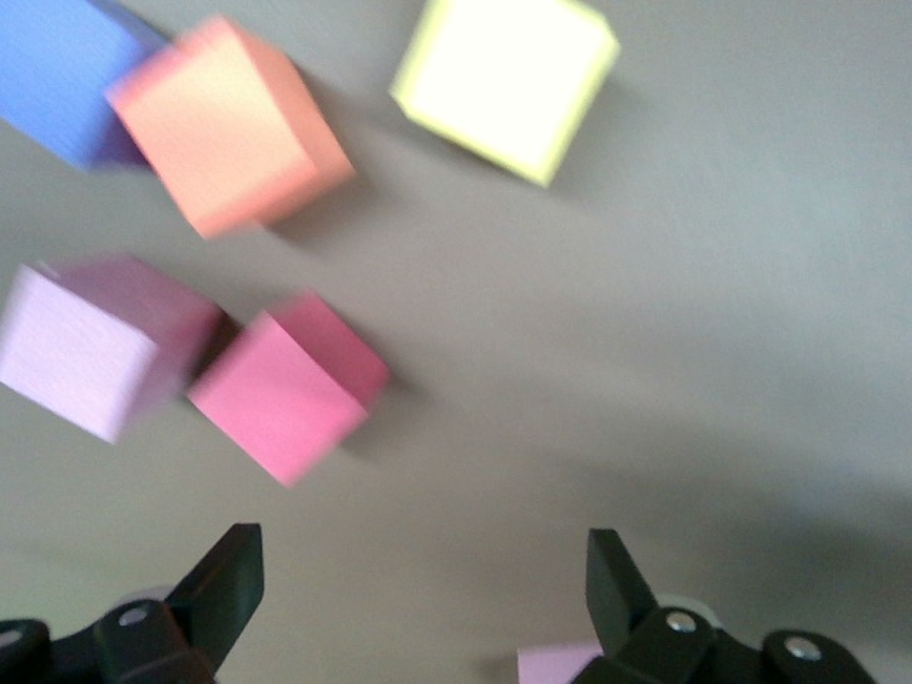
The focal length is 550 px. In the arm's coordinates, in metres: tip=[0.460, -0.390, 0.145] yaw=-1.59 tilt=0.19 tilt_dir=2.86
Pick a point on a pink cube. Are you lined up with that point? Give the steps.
Pink cube: at (299, 381)
Spot straight below the gripper: (454, 386)
Error right in the picture ≈ -0.067 m
Error up in the picture ≈ 0.024 m
Picture right, in the arm's axes = (cos(yaw), sin(yaw)) = (cos(-1.59), sin(-1.59)) = (-0.019, -1.000)
Picture up, in the arm's axes = (-sin(yaw), cos(yaw)) = (1.000, -0.019)
Move = error right × picture right + error up × picture up = -0.067 × (-0.019, -1.000) + 0.024 × (1.000, -0.019) = (0.025, 0.067) m
Goal = tip + move = (0.460, -0.390) + (0.025, 0.067) = (0.485, -0.323) m
Length of the move = √(0.025² + 0.067²) = 0.072 m
Lined up (within 0.02 m)? 0.072 ≥ 0.02, so no
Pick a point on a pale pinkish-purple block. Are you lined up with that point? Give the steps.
Pale pinkish-purple block: at (546, 663)
Spot straight below the gripper: (454, 386)
Error right in the picture ≈ 0.056 m
Error up in the picture ≈ -0.190 m
Picture right, in the arm's axes = (cos(yaw), sin(yaw)) = (cos(-1.59), sin(-1.59)) = (-0.019, -1.000)
Picture up, in the arm's axes = (-sin(yaw), cos(yaw)) = (1.000, -0.019)
Move = error right × picture right + error up × picture up = 0.056 × (-0.019, -1.000) + (-0.190) × (1.000, -0.019) = (-0.191, -0.052) m
Goal = tip + move = (0.460, -0.390) + (-0.191, -0.052) = (0.269, -0.442) m
Length of the move = √((-0.191)² + (-0.052)²) = 0.198 m
Lined up (within 0.02 m)? 0.198 ≥ 0.02, so no
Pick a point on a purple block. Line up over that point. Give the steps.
Purple block: at (103, 335)
Spot straight below the gripper: (454, 386)
Error right in the picture ≈ -0.154 m
Error up in the picture ≈ 0.046 m
Picture right, in the arm's axes = (cos(yaw), sin(yaw)) = (cos(-1.59), sin(-1.59)) = (-0.019, -1.000)
Picture up, in the arm's axes = (-sin(yaw), cos(yaw)) = (1.000, -0.019)
Move = error right × picture right + error up × picture up = -0.154 × (-0.019, -1.000) + 0.046 × (1.000, -0.019) = (0.049, 0.153) m
Goal = tip + move = (0.460, -0.390) + (0.049, 0.153) = (0.509, -0.237) m
Length of the move = √(0.049² + 0.153²) = 0.161 m
Lined up already (within 0.02 m)? 0.161 ≥ 0.02, so no
